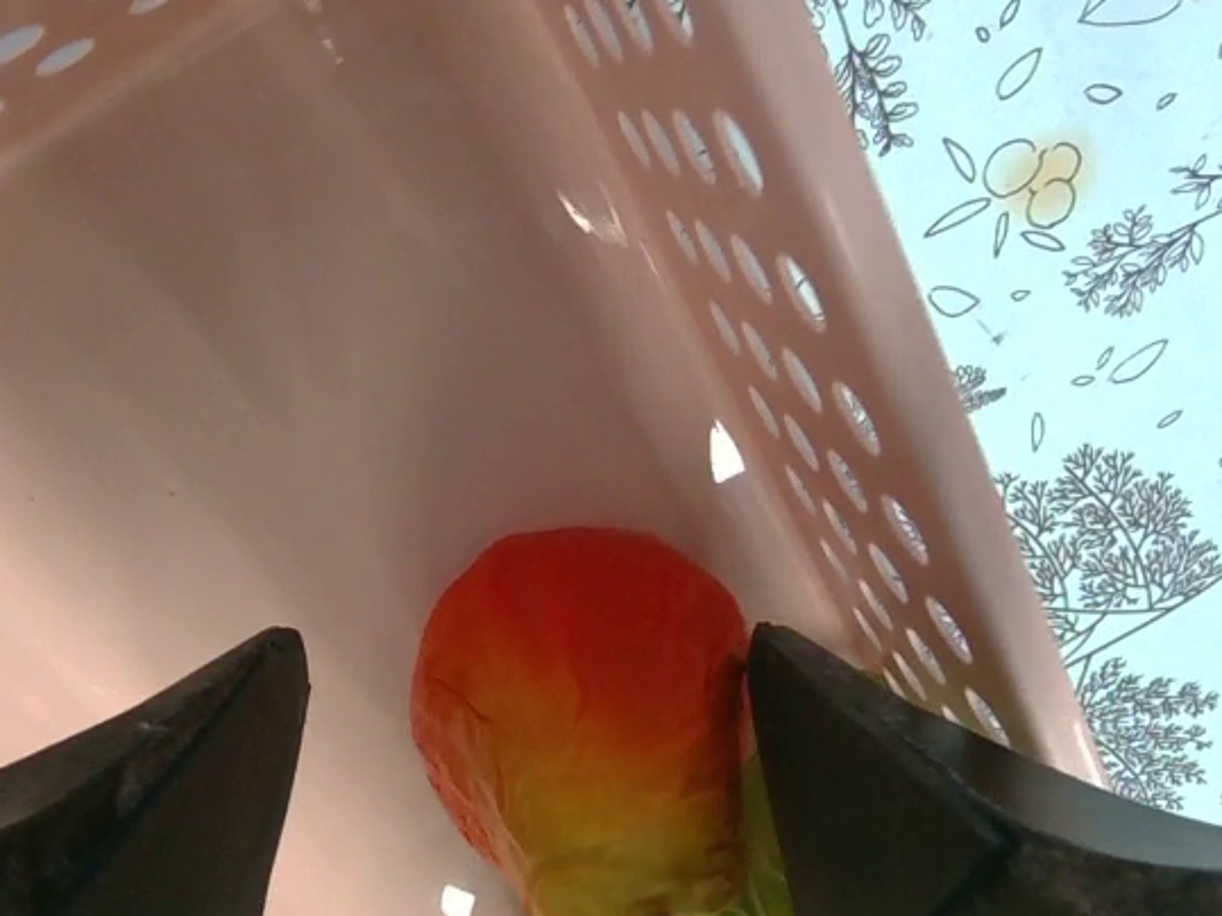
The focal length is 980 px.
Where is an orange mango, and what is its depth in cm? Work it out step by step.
Position in the image: (583, 642)
Opposite edges: (423, 756), (740, 765)
Apparent size = sqrt((740 - 423)^2 + (765 - 756)^2) = 317 px
Real size ≈ 5.1 cm
Depth = focal length * real size / apparent size = 980 * 5.1 / 317 = 15.8 cm
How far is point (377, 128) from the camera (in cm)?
15.0
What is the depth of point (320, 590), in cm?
18.1
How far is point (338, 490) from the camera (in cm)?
17.4
